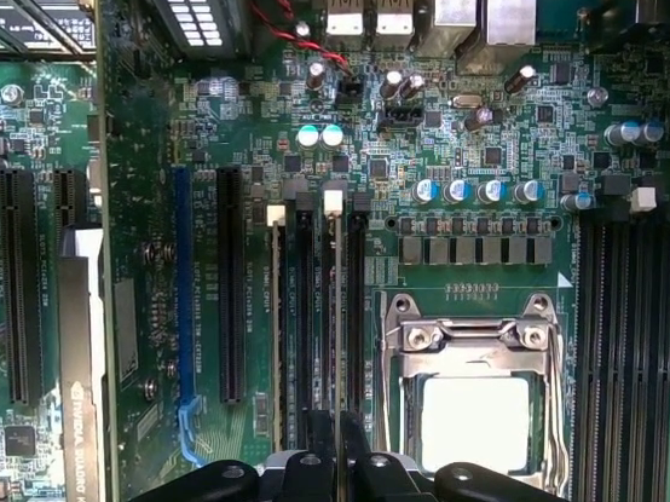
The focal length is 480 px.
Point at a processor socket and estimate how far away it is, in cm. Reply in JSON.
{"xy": [474, 400], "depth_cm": 18.7}
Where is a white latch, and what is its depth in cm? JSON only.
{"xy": [335, 202], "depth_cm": 17.0}
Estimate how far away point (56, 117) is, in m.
0.184
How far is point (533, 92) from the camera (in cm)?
18.7
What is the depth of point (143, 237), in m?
0.141
